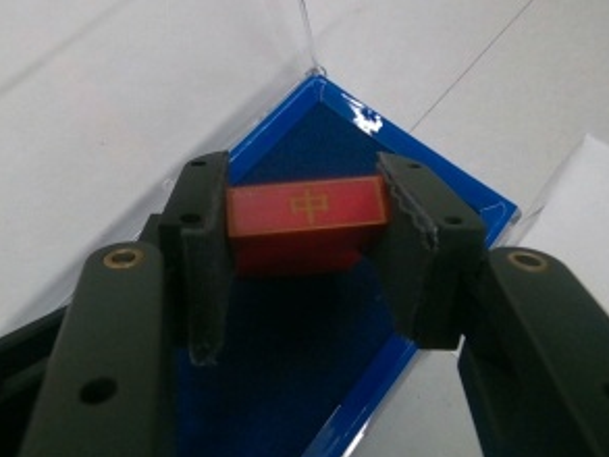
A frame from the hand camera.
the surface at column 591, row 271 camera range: 15.8 centimeters
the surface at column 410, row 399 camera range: 13.6 centimeters
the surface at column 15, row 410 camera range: 6.1 centimeters
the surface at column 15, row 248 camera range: 14.3 centimeters
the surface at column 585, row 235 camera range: 16.3 centimeters
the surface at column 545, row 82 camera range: 19.1 centimeters
